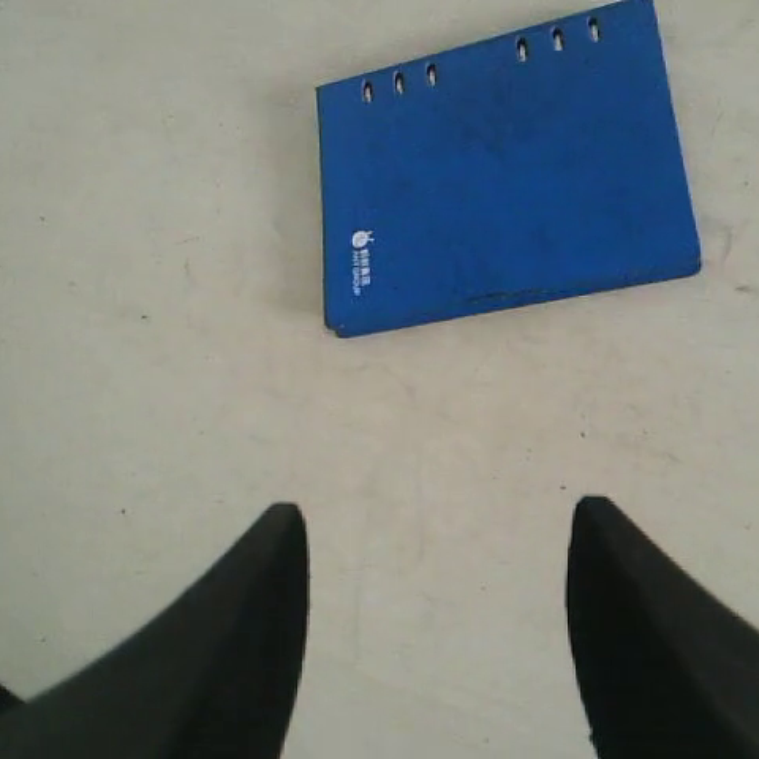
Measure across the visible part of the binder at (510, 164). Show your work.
True size ≈ 18.7 cm
Edge pixels: (324, 198), (677, 134)
Size in pixels = sqrt((677 - 324)^2 + (198 - 134)^2) = 359 px
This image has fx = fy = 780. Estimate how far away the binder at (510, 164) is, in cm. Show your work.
Distance = focal length * true size / size in pixels = 780 * 18.7 / 359 = 40.6 cm
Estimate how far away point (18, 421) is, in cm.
47.7
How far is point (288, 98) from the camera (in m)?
0.495
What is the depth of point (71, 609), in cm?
42.1
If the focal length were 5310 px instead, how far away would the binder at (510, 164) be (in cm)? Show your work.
Distance = focal length * true size / size in pixels = 5310 * 18.7 / 359 = 276.6 cm
